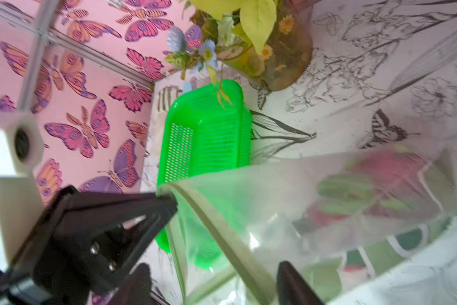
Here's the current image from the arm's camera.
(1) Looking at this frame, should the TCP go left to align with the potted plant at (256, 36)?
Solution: no
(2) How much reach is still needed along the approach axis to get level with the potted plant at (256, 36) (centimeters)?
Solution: 23.8 centimeters forward.
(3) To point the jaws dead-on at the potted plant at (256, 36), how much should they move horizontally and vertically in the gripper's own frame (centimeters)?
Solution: 5.0 centimeters right, then 9.0 centimeters up.
